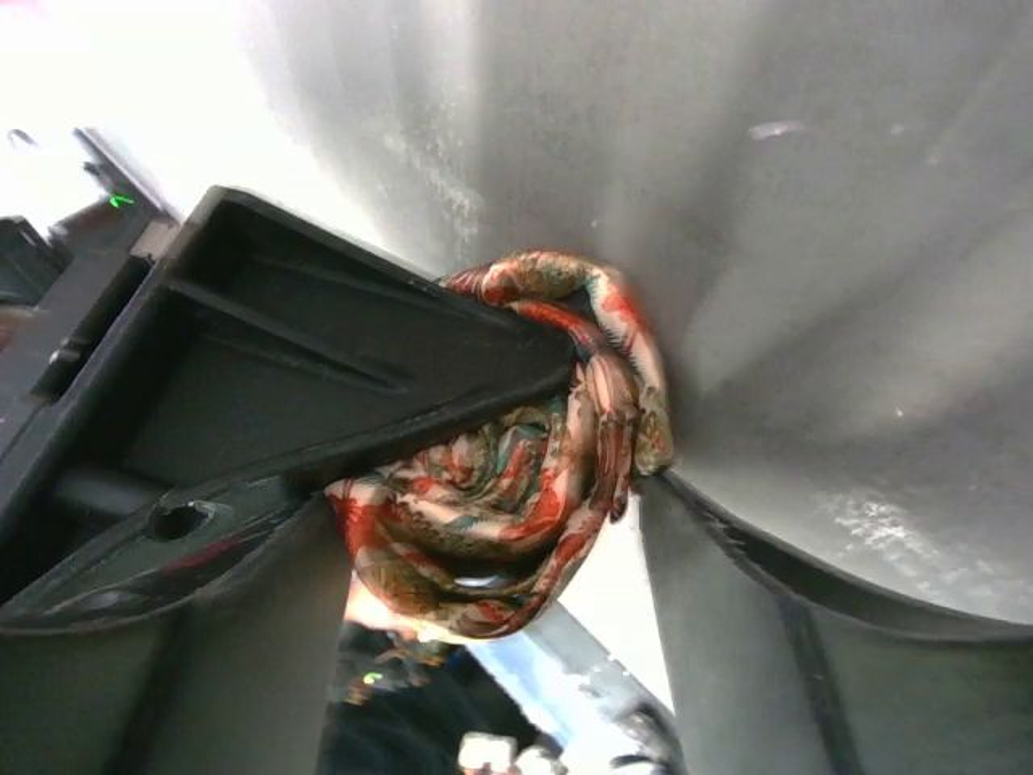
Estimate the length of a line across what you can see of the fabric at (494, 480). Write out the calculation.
Real span ≈ 7.4 cm
Edge pixels: (415, 619), (615, 270)
Apparent span = √((615 − 415)² + (619 − 270)²) = 402 px
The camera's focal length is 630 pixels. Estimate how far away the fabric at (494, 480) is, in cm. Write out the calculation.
Depth = focal length × real span / apparent span = 630 × 7.4 / 402 = 11.6 cm
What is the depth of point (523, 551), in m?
0.114
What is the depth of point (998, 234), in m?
0.066
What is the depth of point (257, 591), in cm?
8.2
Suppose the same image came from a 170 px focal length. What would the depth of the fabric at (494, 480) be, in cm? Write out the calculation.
Depth = focal length × real span / apparent span = 170 × 7.4 / 402 = 3.1 cm
